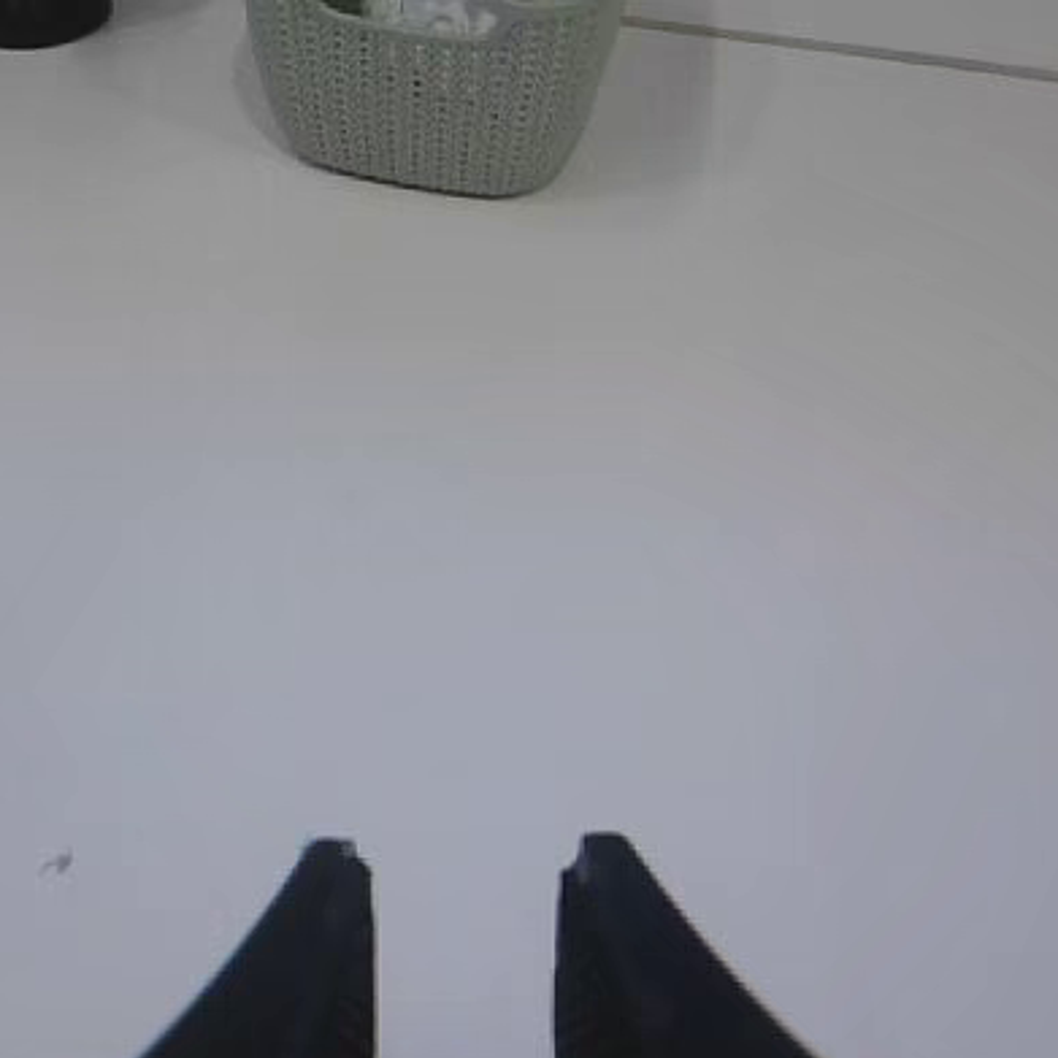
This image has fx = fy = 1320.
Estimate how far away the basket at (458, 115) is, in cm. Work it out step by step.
Real size ≈ 13.4 cm
Opposite edges: (269, 98), (591, 98)
Size in the image = 591 - 269 = 322 px
Distance = focal length × real size / size in the image = 1320 × 13.4 / 322 = 54.9 cm
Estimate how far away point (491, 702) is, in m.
0.40
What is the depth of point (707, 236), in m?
0.56
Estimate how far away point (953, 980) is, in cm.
35.6
